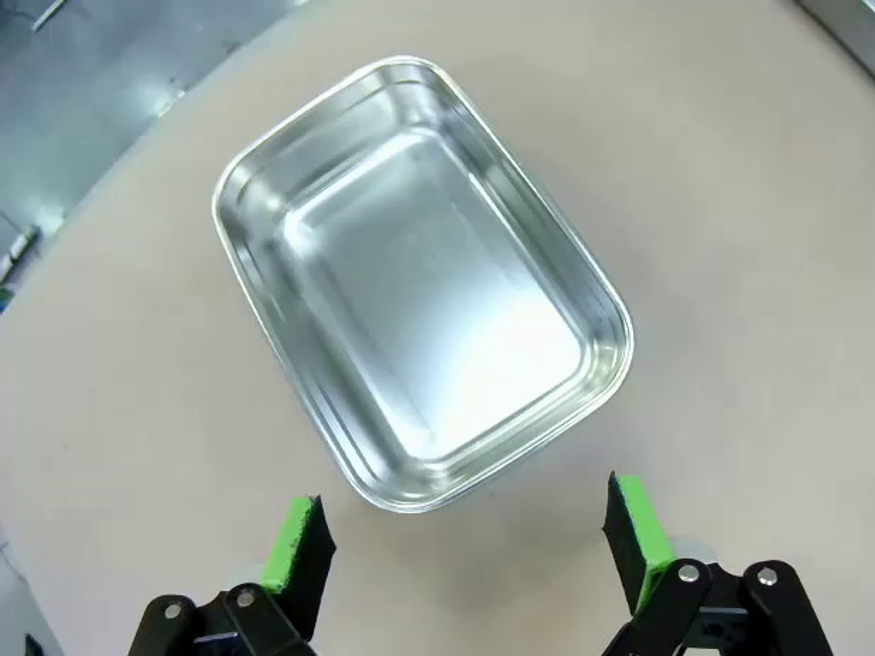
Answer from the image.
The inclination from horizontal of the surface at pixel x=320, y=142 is 82 degrees.
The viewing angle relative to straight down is 13 degrees.
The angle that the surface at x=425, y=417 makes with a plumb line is 89 degrees.
